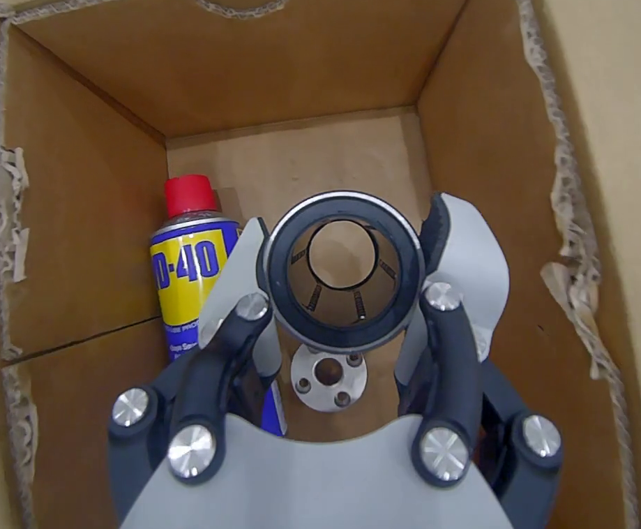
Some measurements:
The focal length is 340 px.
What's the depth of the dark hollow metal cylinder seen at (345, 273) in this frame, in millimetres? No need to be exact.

268

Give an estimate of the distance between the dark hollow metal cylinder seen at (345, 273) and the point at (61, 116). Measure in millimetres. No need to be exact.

202

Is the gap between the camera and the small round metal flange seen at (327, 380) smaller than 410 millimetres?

Yes.

